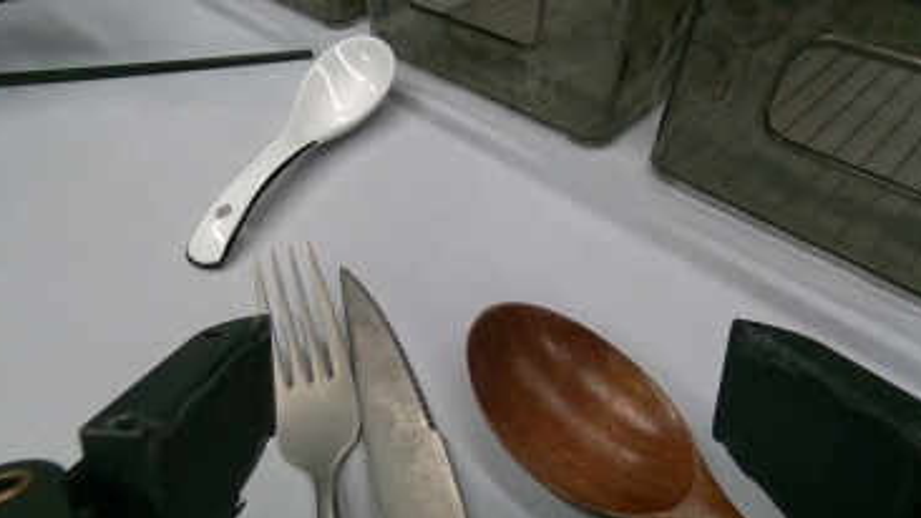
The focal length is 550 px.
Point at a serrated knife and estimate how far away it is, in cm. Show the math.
Pixel: (403, 426)
Edges: (365, 442), (434, 428)
Size in the image = sqrt((434 - 365)**2 + (442 - 428)**2) = 70 px
True size ~ 1.8 cm
Depth = focal length * true size / size in the image = 550 * 1.8 / 70 = 14.1 cm
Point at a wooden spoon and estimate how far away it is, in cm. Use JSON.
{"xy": [587, 403], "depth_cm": 13.7}
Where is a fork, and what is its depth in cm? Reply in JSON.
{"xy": [310, 378], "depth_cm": 15.8}
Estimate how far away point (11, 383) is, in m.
0.165
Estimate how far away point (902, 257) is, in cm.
16.1
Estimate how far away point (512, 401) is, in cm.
13.7
